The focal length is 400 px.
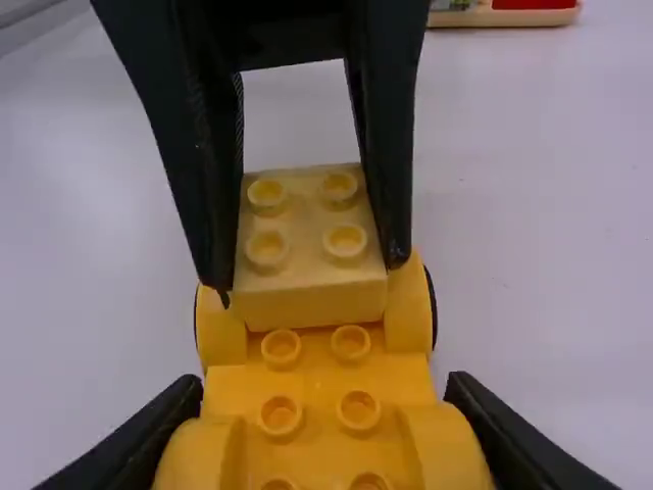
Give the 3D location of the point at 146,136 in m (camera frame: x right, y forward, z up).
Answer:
(-0.102, 0.223, 0.064)

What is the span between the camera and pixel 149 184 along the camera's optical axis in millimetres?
186

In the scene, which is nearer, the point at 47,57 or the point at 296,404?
the point at 296,404

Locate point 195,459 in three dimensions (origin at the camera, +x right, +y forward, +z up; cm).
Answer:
(-2.2, 6.7, -3.6)

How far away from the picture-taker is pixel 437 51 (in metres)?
0.307

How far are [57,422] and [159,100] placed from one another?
3.61 inches

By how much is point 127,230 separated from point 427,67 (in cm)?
22.9

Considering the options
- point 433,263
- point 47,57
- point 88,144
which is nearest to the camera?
point 433,263

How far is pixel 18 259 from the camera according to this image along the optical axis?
0.150 m

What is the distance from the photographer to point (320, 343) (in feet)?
0.310

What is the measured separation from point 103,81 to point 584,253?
0.318 metres

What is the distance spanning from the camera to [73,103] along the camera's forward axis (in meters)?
0.257

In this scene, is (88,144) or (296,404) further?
(88,144)

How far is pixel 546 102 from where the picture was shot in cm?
23.6

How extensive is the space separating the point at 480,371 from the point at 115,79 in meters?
0.309

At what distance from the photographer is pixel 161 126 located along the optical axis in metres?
0.066

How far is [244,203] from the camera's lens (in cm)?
9.9

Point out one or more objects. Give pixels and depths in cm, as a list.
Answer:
- block (307, 226): 9.4 cm
